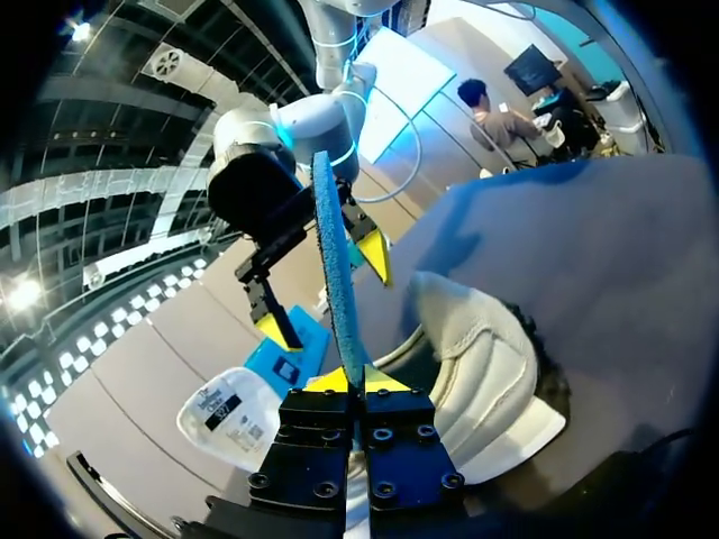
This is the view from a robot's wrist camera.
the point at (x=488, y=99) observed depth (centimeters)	119
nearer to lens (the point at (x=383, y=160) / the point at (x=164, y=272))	point at (x=383, y=160)
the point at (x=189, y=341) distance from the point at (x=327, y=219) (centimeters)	238
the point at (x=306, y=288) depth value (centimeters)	273
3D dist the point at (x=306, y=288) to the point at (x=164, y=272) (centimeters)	528
